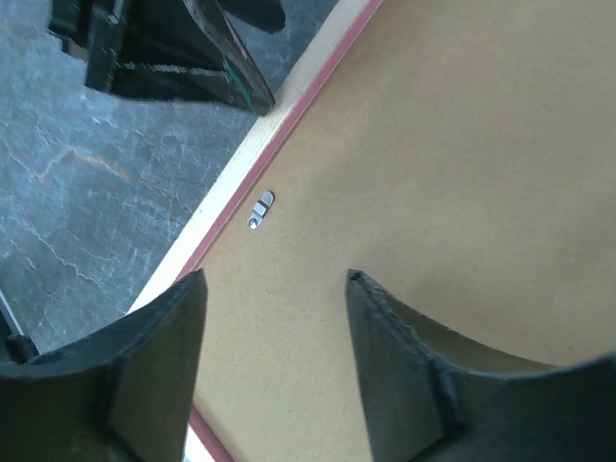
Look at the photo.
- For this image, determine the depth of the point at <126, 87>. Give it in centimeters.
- 18.1 centimeters
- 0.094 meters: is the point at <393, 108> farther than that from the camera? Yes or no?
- yes
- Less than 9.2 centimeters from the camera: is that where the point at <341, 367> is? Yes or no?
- no
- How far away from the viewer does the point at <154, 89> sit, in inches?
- 7.4 inches
